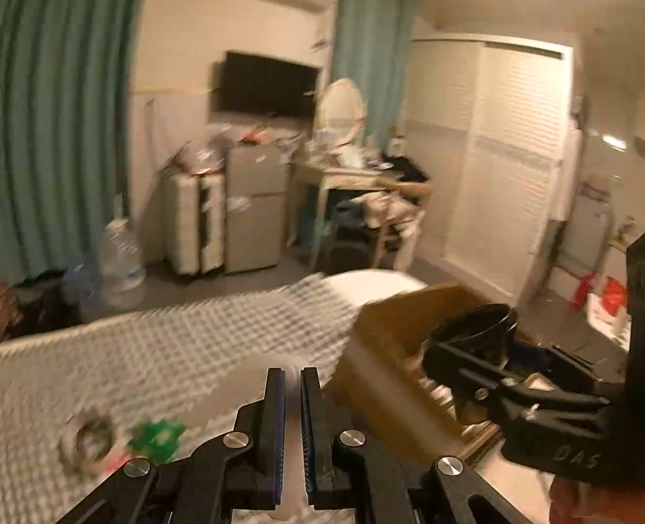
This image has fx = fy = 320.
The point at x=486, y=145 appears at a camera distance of 2.16 m.
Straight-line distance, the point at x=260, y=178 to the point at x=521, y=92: 2.03 m.
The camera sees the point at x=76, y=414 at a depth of 0.32 m.
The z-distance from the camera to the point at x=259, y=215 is 1.91 m.
